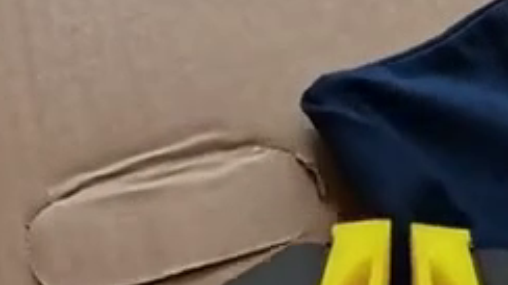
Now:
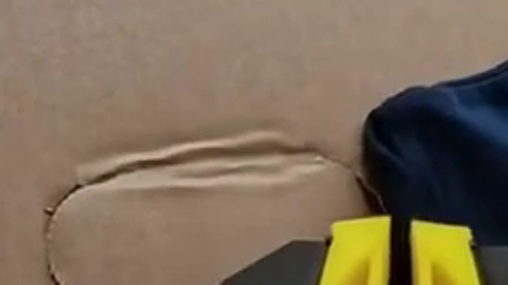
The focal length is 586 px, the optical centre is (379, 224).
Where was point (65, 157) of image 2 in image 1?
[38, 183]
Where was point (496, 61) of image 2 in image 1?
[444, 26]
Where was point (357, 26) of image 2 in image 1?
[286, 26]
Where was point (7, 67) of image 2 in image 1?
out of view
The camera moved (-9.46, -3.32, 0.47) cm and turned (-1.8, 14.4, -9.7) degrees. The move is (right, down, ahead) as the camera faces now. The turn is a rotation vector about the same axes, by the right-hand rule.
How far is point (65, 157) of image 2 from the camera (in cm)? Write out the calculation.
Match in image 1: (38, 183)
Lens distortion: too large to triangulate
Estimated depth ≈ 19.3 cm
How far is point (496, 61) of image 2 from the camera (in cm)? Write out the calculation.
Match in image 1: (444, 26)
Lens distortion: too large to triangulate
Estimated depth ≈ 33.9 cm
